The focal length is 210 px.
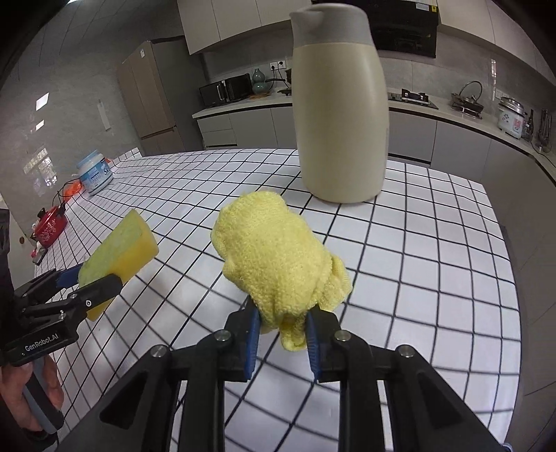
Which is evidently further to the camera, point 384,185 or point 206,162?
point 206,162

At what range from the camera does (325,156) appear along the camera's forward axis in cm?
23.0

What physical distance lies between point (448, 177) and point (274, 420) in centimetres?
41.9

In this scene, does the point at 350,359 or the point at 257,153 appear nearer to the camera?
the point at 350,359

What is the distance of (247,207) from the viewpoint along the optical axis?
0.13 metres

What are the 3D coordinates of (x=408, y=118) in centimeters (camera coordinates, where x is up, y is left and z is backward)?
(74.0, -78.6, -97.0)

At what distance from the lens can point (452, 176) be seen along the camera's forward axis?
27.6 centimetres

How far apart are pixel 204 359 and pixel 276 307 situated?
0.154 feet

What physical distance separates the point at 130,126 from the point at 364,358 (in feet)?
9.44

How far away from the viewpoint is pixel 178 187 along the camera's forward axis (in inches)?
15.56

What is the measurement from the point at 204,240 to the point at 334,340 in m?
0.23

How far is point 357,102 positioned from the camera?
0.18 metres

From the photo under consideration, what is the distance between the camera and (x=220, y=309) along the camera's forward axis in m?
0.19

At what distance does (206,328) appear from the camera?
17.9cm

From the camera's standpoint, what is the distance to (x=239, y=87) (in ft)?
5.12

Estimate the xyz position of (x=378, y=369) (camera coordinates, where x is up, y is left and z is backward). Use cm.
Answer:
(-4.7, -3.5, -6.0)

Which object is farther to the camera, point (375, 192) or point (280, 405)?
point (375, 192)

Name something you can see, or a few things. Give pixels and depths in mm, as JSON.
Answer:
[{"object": "yellow cloth", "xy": [275, 257], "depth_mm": 114}, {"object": "tall cream jug", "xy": [339, 115], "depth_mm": 189}]
